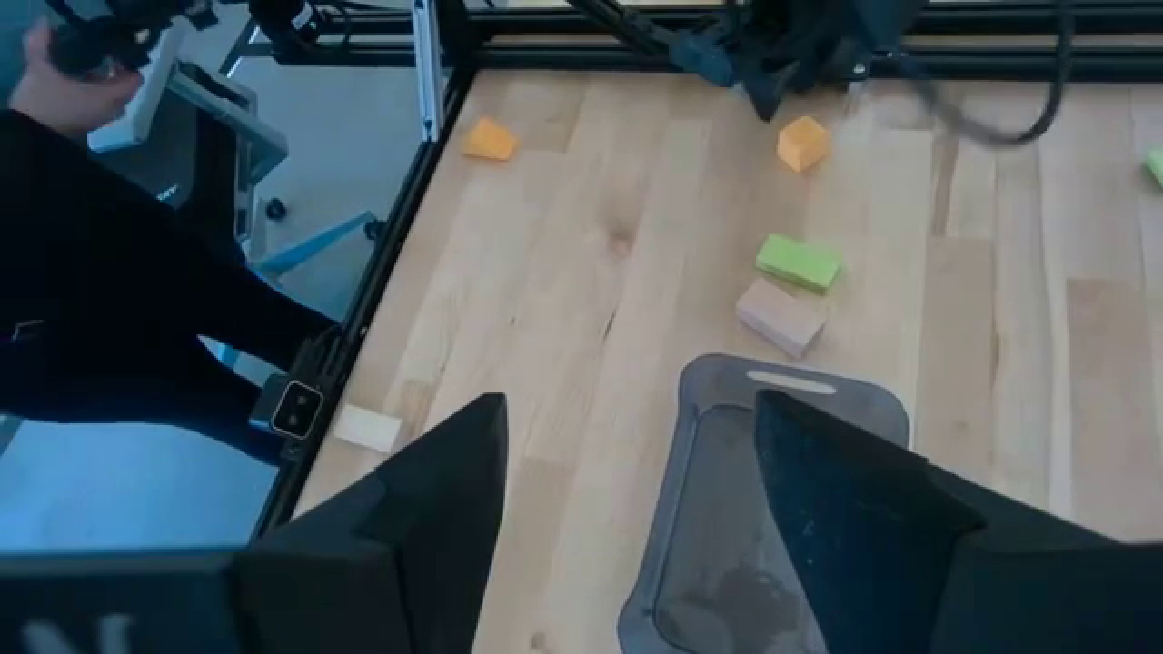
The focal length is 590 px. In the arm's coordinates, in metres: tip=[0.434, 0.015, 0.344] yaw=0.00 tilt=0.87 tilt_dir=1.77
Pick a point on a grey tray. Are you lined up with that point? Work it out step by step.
Grey tray: pixel (716, 602)
Going straight down, the gripper lands at: (710, 583)
Gap right in the image ~ 0.003 m
Gap up in the image ~ -0.012 m
Image right, in the arm's axes = (cos(yaw), sin(yaw)) = (cos(0.00), sin(0.00)) = (1.000, 0.000)
Image up, in the arm's axes = (-sin(yaw), cos(yaw)) = (0.000, 1.000)
Move = gap right * image right + gap up * image up = 0.003 * (1.000, 0.000) + (-0.012) * (0.000, 1.000) = (0.003, -0.012) m
Target = tip + move = (0.434, 0.015) + (0.003, -0.012) = (0.437, 0.003) m
Length of the move = sqrt(0.003**2 + (-0.012)**2) = 0.012 m
Lined up (within 0.02 m)? 0.012 < 0.02, so yes
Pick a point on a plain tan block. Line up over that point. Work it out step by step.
Plain tan block: pixel (776, 315)
Going straight down, the gripper lands at: (710, 583)
Gap right in the image ~ 0.071 m
Gap up in the image ~ 0.194 m
Image right, in the arm's axes = (cos(yaw), sin(yaw)) = (cos(0.00), sin(0.00)) = (1.000, 0.000)
Image up, in the arm's axes = (-sin(yaw), cos(yaw)) = (0.000, 1.000)
Move = gap right * image right + gap up * image up = 0.071 * (1.000, 0.000) + 0.194 * (0.000, 1.000) = (0.071, 0.194) m
Target = tip + move = (0.434, 0.015) + (0.071, 0.194) = (0.505, 0.209) m
Length of the move = sqrt(0.071**2 + 0.194**2) = 0.207 m
Already lined up (within 0.02 m)? 0.207 >= 0.02, so no
